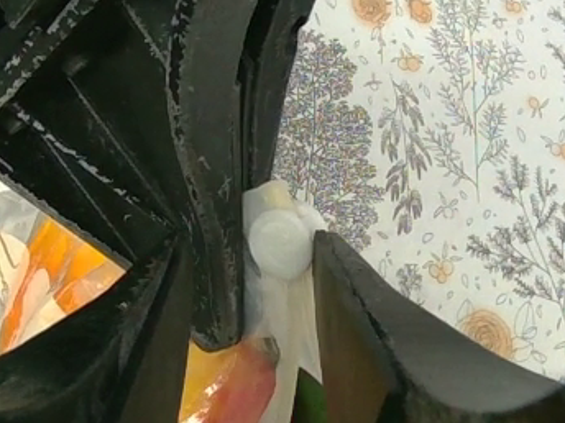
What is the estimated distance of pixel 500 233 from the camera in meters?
0.482

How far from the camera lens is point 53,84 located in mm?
145

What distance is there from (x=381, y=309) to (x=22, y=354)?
4.7 cm

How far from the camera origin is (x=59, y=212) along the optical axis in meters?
0.163

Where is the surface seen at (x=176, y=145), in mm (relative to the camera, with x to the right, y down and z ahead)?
(-20, -12, 130)

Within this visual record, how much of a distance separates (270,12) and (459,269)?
1.189 feet

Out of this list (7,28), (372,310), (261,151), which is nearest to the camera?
(372,310)

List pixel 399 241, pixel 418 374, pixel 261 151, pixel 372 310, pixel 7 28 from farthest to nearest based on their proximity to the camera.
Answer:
pixel 399 241
pixel 261 151
pixel 7 28
pixel 372 310
pixel 418 374

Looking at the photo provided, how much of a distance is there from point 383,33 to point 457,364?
1.438 feet

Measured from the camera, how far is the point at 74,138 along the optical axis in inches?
6.05

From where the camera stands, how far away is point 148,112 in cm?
14.2

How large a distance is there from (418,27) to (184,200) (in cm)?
39.4

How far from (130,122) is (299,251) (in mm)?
44

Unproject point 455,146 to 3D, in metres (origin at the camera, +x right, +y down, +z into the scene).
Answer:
(0.117, -0.045, 0.487)

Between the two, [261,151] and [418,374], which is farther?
[261,151]

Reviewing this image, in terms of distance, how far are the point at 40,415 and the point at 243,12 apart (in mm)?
84

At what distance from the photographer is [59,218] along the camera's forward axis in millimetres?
164

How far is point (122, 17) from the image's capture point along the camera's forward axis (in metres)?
0.125

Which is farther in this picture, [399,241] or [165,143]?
[399,241]

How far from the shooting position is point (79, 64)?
0.140 m

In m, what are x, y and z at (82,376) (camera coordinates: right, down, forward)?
(-0.021, 0.017, 0.074)

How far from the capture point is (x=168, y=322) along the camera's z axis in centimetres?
10.8

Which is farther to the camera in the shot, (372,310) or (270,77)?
(270,77)
